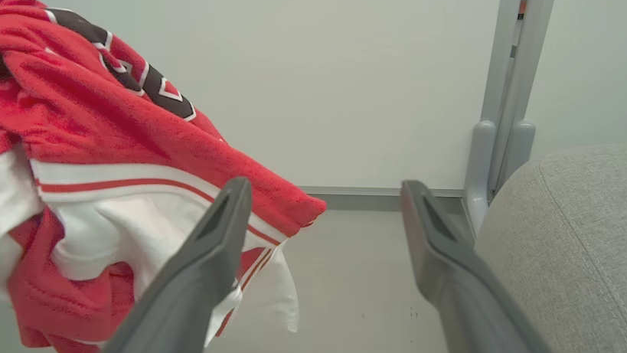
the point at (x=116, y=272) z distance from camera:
179 mm
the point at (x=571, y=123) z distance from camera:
617 mm
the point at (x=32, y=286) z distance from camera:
161 mm
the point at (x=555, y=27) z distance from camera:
544 mm
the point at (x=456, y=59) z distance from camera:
593 mm
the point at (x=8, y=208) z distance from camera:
149 mm
